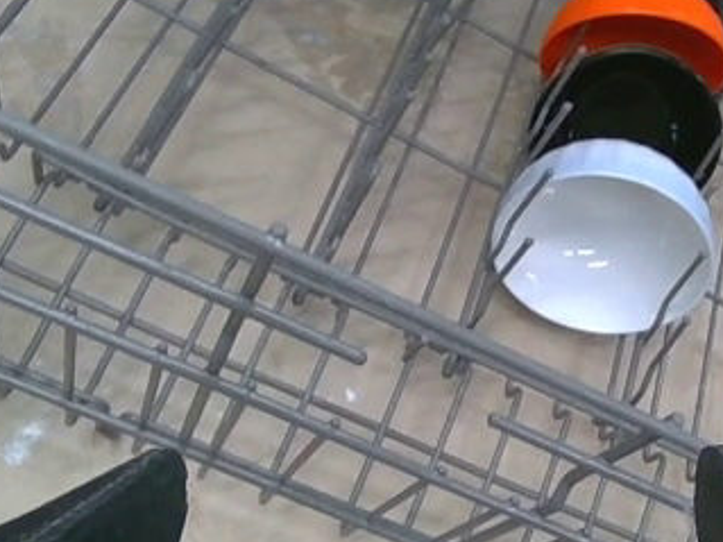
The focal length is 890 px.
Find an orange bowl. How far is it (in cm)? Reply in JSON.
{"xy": [640, 3], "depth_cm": 48.6}
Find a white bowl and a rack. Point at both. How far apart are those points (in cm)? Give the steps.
White bowl: at (619, 221), depth ≈ 48.6 cm
Rack: at (409, 411), depth ≈ 47.6 cm
Offset in the image plane ≈ 15.5 cm
Depth offset = 48.6 - 47.6 = 1.0 cm
Straight-line distance = √(offset in the image plane² + depth offset²) = √(15.5² + 1.0²) = 15.5 cm
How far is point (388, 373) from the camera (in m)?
0.48
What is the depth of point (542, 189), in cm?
47.5
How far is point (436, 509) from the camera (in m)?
0.46
